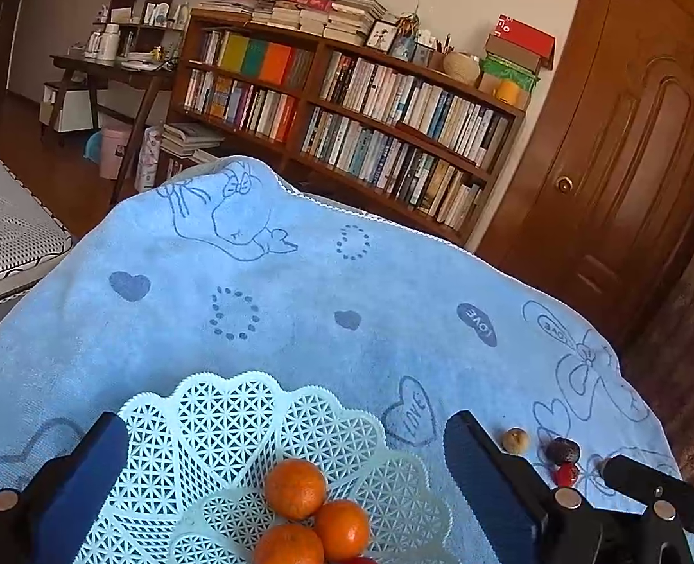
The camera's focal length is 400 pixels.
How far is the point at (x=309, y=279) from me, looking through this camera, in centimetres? 45.8 cm.
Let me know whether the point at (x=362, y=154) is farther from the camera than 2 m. No.
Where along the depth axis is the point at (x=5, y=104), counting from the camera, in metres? 2.840 m.
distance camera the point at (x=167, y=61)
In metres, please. 1.803 m.
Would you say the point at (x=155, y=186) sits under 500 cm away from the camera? Yes.
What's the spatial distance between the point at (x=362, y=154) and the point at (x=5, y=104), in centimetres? 427.5 cm.
